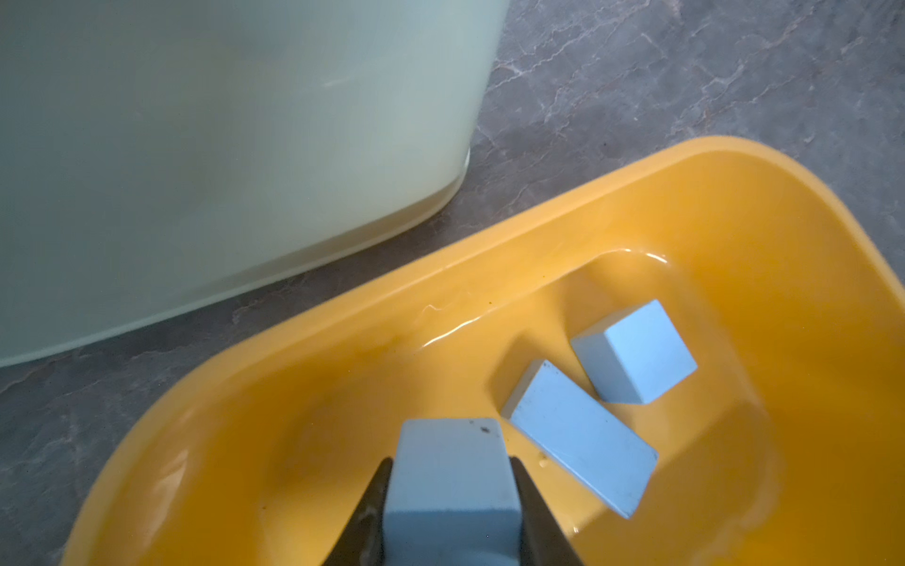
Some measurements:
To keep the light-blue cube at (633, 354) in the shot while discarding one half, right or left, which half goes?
left

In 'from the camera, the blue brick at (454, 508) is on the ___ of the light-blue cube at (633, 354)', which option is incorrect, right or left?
right

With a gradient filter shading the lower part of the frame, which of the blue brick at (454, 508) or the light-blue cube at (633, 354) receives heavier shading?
the blue brick

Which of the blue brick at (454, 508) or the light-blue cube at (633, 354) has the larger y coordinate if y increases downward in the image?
the blue brick

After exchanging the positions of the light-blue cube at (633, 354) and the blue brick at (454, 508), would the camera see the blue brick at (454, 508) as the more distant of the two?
yes

